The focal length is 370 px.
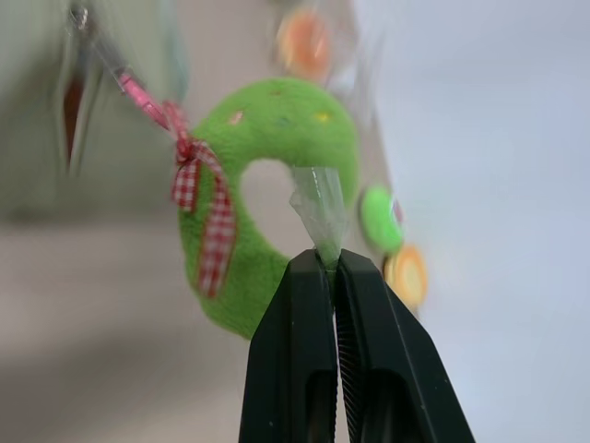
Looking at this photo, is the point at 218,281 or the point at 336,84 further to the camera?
the point at 336,84

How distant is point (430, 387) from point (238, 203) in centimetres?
8.4

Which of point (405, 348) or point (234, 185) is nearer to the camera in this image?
point (405, 348)

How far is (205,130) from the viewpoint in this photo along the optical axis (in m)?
0.134

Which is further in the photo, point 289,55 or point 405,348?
point 289,55

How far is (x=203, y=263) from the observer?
11.9 cm

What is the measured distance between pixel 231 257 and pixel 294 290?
1.92 inches

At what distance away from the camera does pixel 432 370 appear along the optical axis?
0.200 feet

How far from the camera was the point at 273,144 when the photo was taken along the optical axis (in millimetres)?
124

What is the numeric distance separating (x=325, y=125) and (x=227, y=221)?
4.7cm

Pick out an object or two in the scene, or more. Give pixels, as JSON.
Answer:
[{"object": "green plush keychain", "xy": [268, 204]}]

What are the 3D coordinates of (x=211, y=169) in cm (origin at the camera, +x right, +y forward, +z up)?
(-2.7, 12.6, 1.8)

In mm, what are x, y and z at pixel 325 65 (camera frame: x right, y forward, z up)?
(48, 491, 212)

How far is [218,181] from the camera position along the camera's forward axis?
4.92 inches

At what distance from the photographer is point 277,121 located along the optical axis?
12.4 centimetres

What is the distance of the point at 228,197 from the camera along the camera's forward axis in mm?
124

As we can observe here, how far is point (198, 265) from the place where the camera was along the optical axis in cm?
11.9

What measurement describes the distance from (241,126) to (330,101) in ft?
0.122
